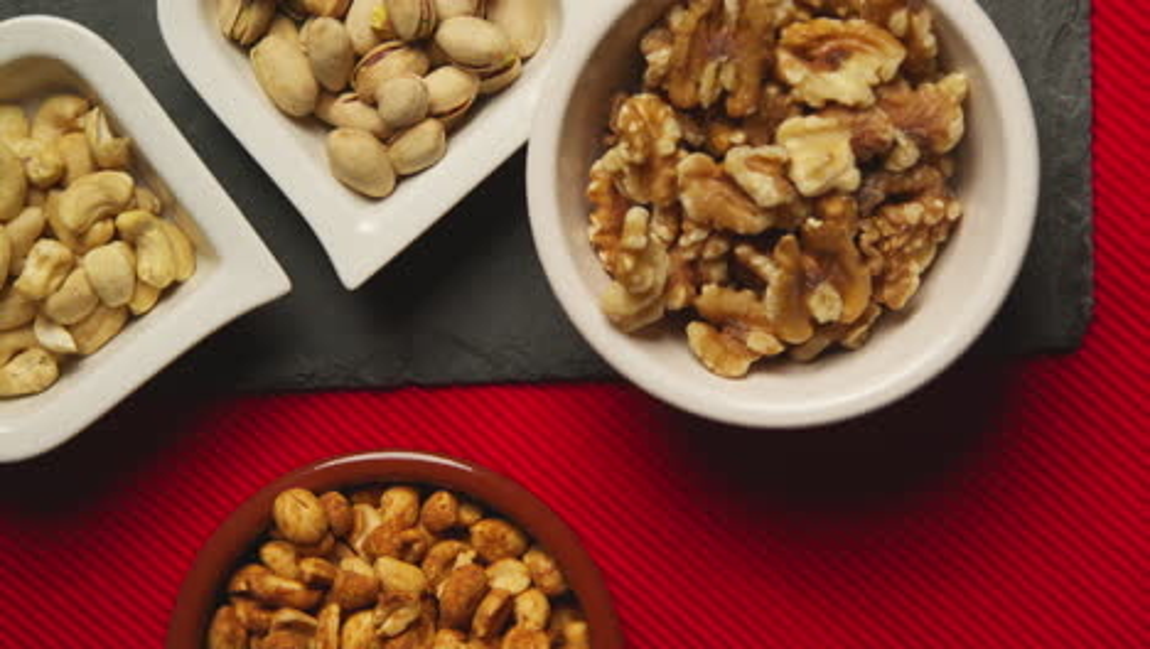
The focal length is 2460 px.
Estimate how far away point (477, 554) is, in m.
0.60
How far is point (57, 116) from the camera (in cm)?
60.2
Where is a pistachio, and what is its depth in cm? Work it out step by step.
Location: (286, 74)
Opposite edges: (264, 40), (308, 114)
Size in the image = √((308 - 264)² + (114 - 40)²) = 86 px
Actual size ≈ 2.1 cm
Depth = focal length × actual size / size in the image = 2460 × 2.1 / 86 = 60.1 cm
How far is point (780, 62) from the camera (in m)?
0.54
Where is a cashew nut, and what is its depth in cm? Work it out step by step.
Location: (94, 200)
Opposite edges: (60, 217), (131, 180)
Size in the image = √((131 - 60)² + (217 - 180)²) = 80 px
Actual size ≈ 1.9 cm
Depth = focal length × actual size / size in the image = 2460 × 1.9 / 80 = 58.4 cm
